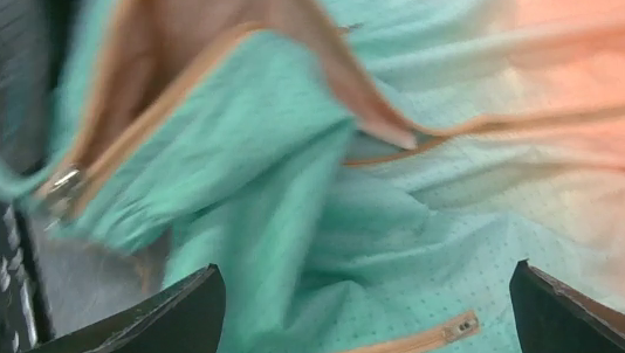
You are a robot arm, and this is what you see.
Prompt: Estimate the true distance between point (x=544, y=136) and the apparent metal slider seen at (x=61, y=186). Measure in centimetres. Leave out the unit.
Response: 27.6

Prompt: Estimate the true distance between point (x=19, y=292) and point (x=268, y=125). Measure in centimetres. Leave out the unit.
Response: 17.7

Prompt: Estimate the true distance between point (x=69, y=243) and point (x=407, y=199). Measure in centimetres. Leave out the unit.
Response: 19.1

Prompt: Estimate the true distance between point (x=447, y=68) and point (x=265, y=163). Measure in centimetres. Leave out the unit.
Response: 18.2

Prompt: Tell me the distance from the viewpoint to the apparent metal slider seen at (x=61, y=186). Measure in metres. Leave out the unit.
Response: 0.197

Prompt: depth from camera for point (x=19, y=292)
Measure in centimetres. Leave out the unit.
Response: 28.3

